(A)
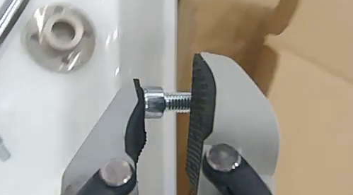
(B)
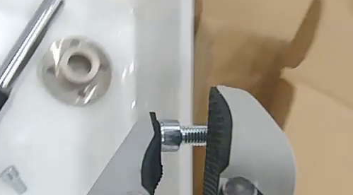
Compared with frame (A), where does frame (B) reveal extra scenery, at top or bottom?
top
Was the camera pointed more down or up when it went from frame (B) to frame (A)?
down
